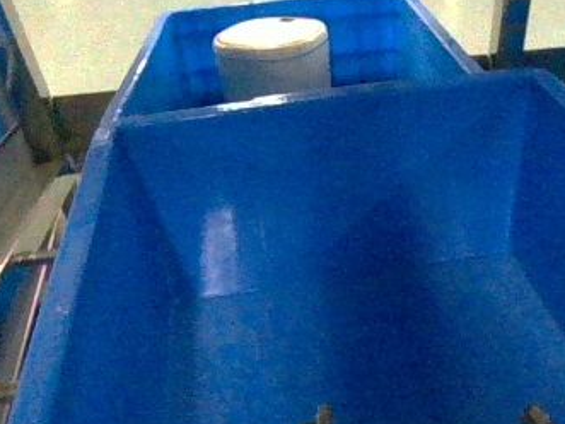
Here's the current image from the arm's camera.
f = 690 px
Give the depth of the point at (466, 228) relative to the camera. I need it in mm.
The point at (466, 228) sits about 608 millimetres away.
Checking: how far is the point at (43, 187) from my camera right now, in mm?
Approximately 971 millimetres.
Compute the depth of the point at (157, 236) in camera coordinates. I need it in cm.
The point at (157, 236) sits about 57.5 centimetres away.
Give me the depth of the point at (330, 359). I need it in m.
Maybe 0.539 metres.
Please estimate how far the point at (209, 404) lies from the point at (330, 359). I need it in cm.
Just about 9.9 centimetres.
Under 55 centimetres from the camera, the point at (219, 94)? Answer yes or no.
no
